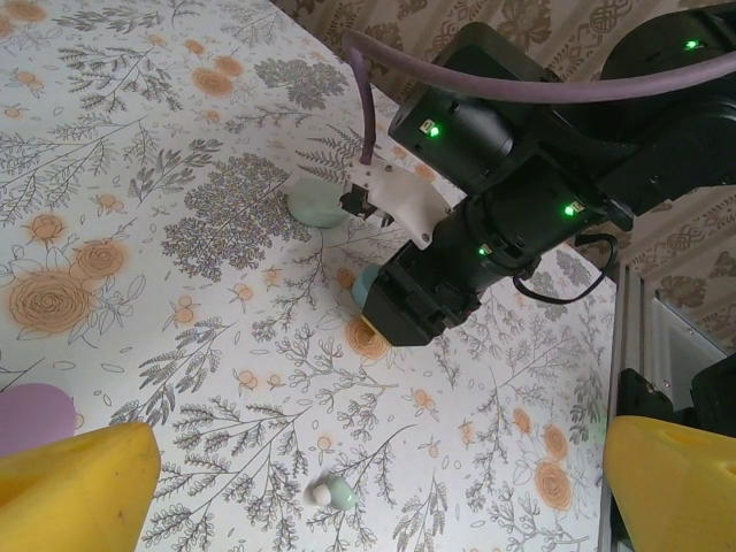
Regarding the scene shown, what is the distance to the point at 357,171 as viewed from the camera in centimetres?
31.5

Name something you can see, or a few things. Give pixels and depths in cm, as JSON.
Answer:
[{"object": "lilac case", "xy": [29, 416], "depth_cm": 22.6}, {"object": "mint case", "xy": [316, 205], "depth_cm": 39.1}]

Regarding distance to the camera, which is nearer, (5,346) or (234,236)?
(5,346)

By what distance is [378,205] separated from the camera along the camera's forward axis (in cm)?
30.2

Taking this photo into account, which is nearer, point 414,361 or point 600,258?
point 414,361

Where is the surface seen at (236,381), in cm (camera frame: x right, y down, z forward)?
(-9.1, 7.0, 29.9)

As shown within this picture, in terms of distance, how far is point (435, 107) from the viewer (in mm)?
218

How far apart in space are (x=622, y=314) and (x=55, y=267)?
2.007 ft

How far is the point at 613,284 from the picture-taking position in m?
0.618

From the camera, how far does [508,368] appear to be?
429 mm

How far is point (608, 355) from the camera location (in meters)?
0.519

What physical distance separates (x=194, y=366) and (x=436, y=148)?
203mm

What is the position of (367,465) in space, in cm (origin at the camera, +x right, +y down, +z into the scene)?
(-0.3, 13.1, 31.1)

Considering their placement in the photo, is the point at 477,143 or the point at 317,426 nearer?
the point at 477,143

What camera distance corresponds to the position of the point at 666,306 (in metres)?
0.647

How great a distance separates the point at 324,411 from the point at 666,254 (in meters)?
0.562

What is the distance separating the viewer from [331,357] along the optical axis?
0.345 meters

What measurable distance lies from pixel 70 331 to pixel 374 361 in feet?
0.685
